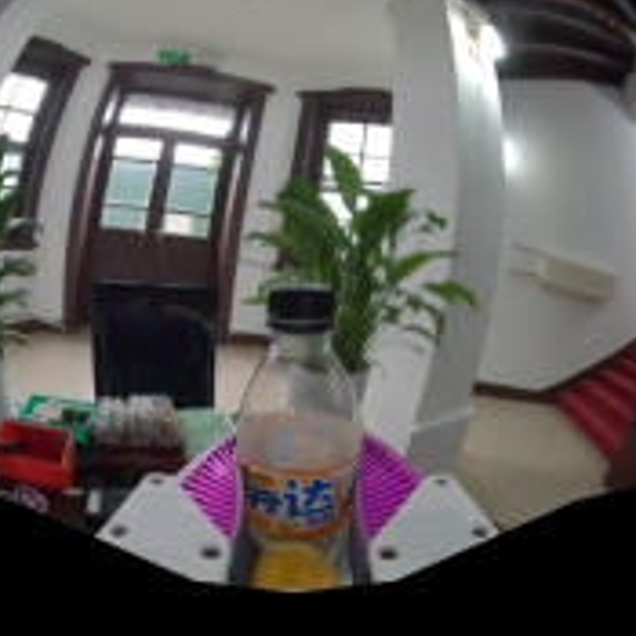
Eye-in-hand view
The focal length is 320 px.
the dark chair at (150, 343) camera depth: 82.8 cm
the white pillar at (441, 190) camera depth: 113.8 cm
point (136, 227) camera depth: 303.6 cm
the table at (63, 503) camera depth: 25.0 cm
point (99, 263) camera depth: 289.2 cm
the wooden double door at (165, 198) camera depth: 311.9 cm
